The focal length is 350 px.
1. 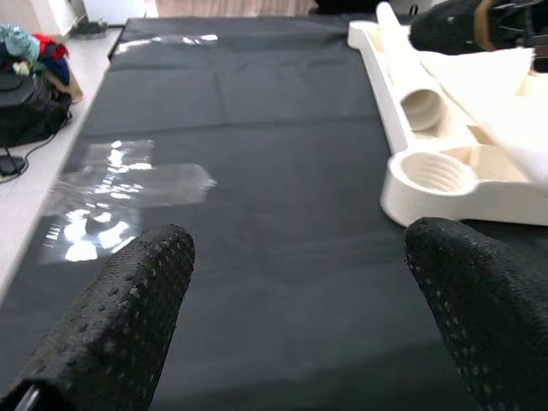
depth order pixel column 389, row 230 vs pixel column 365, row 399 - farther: pixel column 389, row 230
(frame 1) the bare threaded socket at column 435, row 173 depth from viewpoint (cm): 24.5
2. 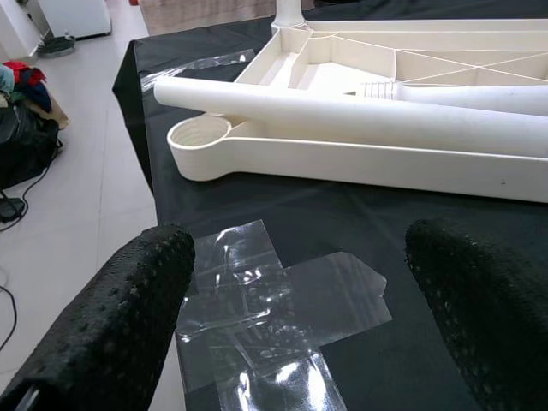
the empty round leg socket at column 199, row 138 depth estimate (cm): 29.2
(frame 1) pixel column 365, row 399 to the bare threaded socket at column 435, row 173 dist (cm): 15.7
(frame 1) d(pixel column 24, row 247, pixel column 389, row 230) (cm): 23.7
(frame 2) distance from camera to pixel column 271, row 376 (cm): 16.1
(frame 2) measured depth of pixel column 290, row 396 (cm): 15.4
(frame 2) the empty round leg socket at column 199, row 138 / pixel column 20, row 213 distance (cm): 129.6
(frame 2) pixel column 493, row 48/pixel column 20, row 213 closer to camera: pixel column 493, row 48
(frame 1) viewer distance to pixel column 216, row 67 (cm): 49.0
